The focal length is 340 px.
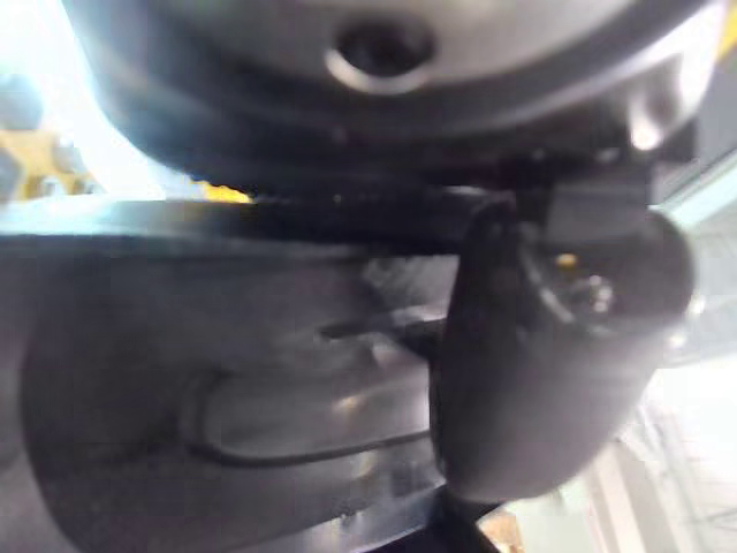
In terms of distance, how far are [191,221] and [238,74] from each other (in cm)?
3.0

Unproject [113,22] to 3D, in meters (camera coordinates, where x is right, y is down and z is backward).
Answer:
(-0.033, -0.033, -0.040)

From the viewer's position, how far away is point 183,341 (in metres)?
0.064

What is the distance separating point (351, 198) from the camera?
62 millimetres

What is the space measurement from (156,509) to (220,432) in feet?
0.076

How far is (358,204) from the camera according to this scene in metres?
0.064

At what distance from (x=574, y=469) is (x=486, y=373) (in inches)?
1.11

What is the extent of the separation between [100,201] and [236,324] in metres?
0.039

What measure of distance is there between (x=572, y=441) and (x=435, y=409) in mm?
27

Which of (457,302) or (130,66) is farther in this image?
(457,302)

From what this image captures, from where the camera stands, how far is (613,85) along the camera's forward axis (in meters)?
0.044

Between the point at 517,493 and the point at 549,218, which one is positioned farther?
the point at 517,493

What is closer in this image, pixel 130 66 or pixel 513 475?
pixel 130 66

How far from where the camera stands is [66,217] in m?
0.059

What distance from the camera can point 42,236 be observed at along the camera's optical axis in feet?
0.170

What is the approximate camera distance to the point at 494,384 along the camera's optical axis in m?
0.061

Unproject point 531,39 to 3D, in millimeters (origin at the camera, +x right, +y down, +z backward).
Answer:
(18, -31, -42)

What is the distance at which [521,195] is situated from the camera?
0.055 m

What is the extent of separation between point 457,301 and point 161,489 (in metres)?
0.073

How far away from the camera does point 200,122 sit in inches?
1.92

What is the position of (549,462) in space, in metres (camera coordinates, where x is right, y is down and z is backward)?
(0.032, 0.033, -0.067)
